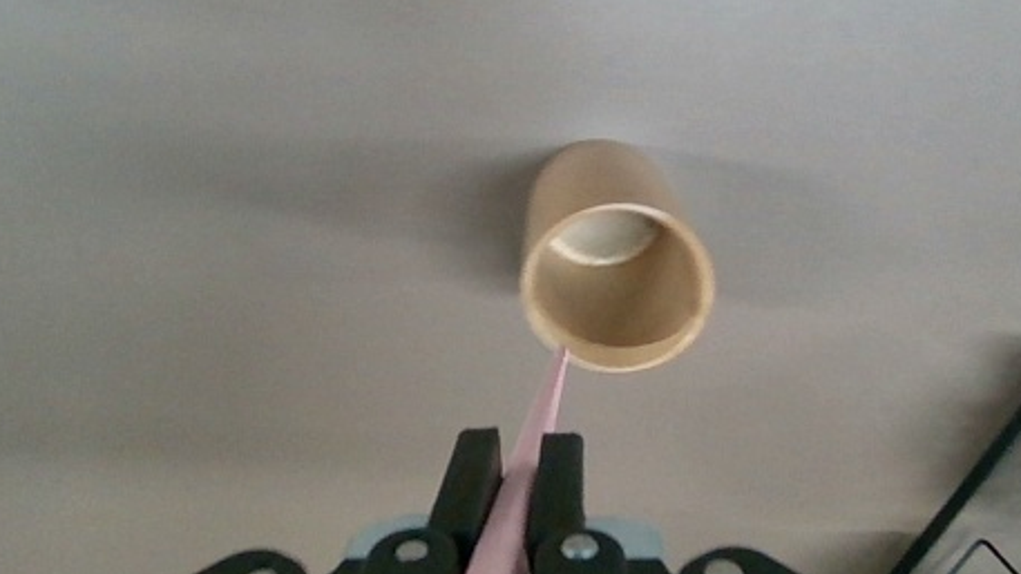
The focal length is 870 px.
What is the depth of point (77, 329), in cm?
50.1
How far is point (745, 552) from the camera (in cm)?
11.1
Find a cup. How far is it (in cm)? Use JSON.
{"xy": [619, 284], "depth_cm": 45.8}
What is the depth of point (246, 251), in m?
0.492
